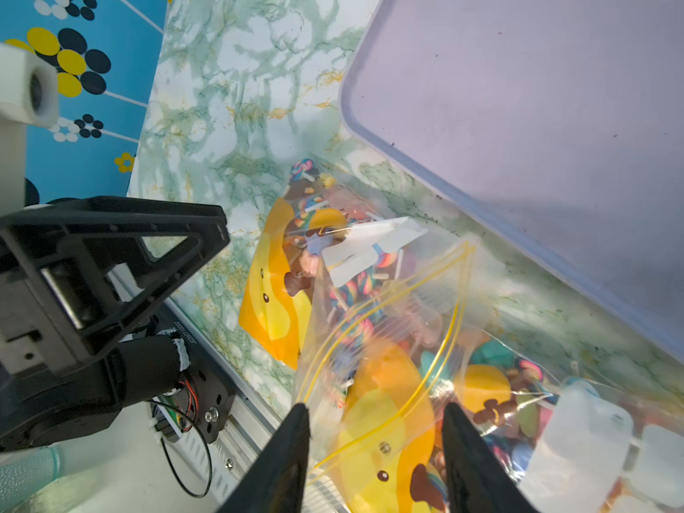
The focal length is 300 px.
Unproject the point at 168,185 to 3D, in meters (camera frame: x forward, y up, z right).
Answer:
(0.411, 0.089, -0.228)

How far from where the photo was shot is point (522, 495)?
61 millimetres

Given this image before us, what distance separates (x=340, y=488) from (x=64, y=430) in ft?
0.808

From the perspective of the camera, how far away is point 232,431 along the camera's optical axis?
32.3cm

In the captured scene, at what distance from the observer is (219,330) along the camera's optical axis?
0.345m

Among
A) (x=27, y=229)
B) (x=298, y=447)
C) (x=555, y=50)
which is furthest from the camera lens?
(x=555, y=50)

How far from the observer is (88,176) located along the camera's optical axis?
1.617 feet

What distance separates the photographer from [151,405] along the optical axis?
394mm

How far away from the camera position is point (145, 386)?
1.067 feet

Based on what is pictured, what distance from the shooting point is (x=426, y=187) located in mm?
211

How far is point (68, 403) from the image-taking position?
0.277 metres

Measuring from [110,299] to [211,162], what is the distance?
23.9 centimetres

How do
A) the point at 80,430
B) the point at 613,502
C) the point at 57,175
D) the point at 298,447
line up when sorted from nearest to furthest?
the point at 298,447 → the point at 613,502 → the point at 80,430 → the point at 57,175

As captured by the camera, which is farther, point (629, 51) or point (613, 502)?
point (629, 51)

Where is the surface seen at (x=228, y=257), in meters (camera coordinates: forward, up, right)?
(0.341, -0.001, -0.124)

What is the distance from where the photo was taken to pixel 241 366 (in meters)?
0.322

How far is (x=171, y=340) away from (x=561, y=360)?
0.377 m

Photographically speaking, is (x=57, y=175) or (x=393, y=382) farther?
(x=57, y=175)

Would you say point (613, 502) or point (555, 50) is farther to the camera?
point (555, 50)

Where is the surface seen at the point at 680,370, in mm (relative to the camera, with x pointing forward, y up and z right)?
(136, -55, 173)

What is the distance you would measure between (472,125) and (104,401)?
0.390m

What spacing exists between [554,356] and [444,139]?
0.487ft

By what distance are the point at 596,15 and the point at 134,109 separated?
591 mm
